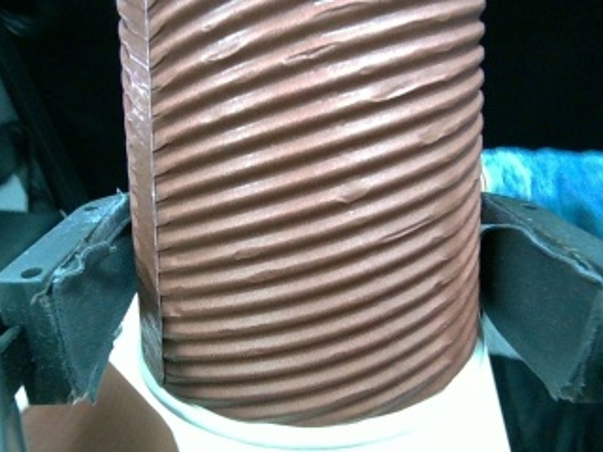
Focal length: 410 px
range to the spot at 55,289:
0.063 m.
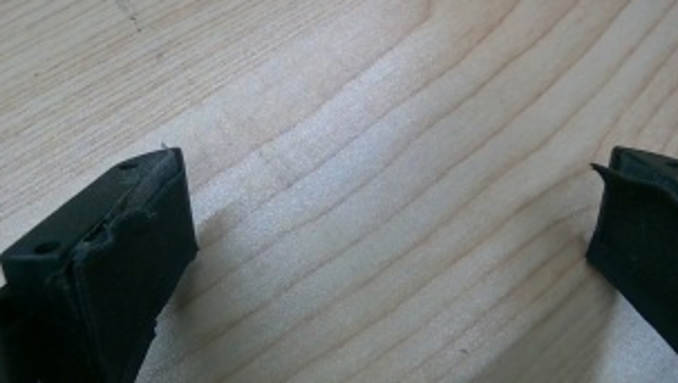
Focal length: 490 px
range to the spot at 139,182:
0.080 m.
